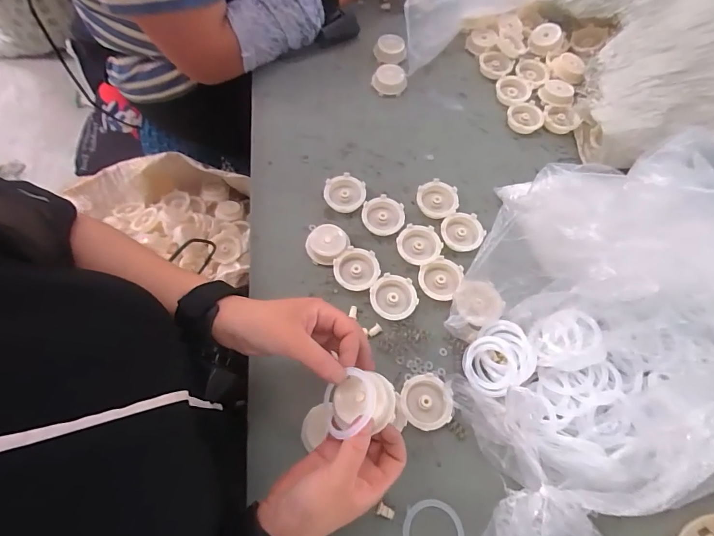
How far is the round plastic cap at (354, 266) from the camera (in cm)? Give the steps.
Opposite edges: (332, 269), (380, 269)
Physical size ~ 5.8 cm
Size in the image = 380 - 332 = 48 px
Focal length ~ 390 px
Depth = focal length * physical size / size in the image = 390 * 5.8 / 48 = 47.1 cm
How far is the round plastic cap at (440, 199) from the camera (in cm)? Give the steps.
Opposite edges: (416, 199), (458, 199)
Physical size ~ 5.7 cm
Size in the image = 458 - 416 = 42 px
Depth = focal length * physical size / size in the image = 390 * 5.7 / 42 = 52.9 cm
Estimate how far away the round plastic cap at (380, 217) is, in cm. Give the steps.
Opposite edges: (361, 215), (405, 215)
Physical size ~ 5.7 cm
Size in the image = 405 - 361 = 44 px
Depth = focal length * physical size / size in the image = 390 * 5.7 / 44 = 50.5 cm
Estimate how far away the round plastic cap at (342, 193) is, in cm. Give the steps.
Opposite edges: (323, 193), (366, 193)
Physical size ~ 5.7 cm
Size in the image = 366 - 323 = 43 px
Depth = focal length * physical size / size in the image = 390 * 5.7 / 43 = 51.7 cm
